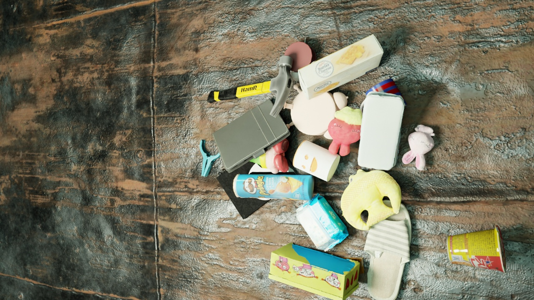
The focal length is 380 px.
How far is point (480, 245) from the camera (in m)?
0.847
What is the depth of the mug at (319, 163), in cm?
105.6
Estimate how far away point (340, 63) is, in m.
0.950
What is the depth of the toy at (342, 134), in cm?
100.2
